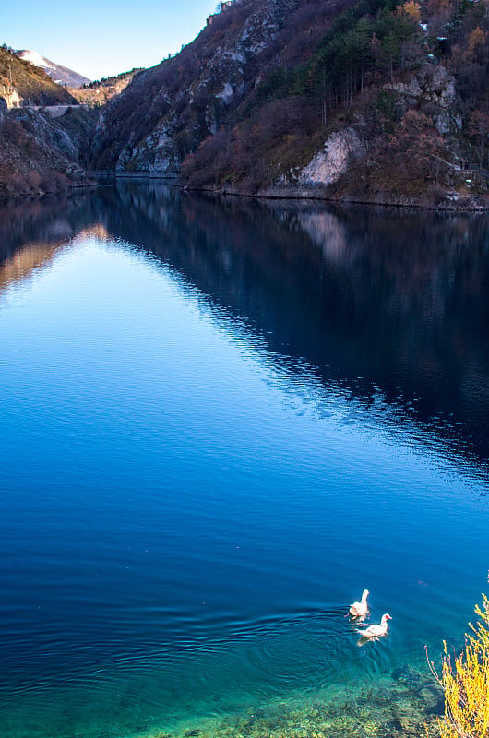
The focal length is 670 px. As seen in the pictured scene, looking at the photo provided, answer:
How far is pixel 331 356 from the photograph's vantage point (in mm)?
32594

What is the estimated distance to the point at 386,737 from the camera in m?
10.7

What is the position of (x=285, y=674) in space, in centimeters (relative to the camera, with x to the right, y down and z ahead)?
(75, 560, 1226)

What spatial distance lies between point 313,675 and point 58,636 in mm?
5108

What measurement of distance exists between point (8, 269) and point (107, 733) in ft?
165

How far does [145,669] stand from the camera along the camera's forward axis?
40.8ft

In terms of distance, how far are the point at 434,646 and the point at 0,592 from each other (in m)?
9.18

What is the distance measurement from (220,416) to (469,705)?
1706cm

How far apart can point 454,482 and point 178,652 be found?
11019 millimetres

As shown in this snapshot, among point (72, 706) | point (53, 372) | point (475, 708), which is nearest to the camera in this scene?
point (475, 708)

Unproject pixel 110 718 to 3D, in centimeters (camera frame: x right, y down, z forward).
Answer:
(-226, 589, 1129)

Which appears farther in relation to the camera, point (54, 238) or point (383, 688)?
point (54, 238)

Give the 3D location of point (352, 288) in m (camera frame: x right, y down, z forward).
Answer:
(7.71, -5.74, 47.62)

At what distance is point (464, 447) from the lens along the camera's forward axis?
22.9 metres

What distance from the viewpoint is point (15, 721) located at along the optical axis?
11.2m

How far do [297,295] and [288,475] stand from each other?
85.3ft

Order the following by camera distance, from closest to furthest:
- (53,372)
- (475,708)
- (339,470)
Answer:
(475,708), (339,470), (53,372)

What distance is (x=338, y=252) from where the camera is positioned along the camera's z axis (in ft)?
202

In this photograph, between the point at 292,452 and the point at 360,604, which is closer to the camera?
the point at 360,604

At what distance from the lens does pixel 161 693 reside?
38.9 ft

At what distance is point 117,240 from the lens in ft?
247

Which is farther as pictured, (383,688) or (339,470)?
(339,470)

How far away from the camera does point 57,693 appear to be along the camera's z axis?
39.1 feet
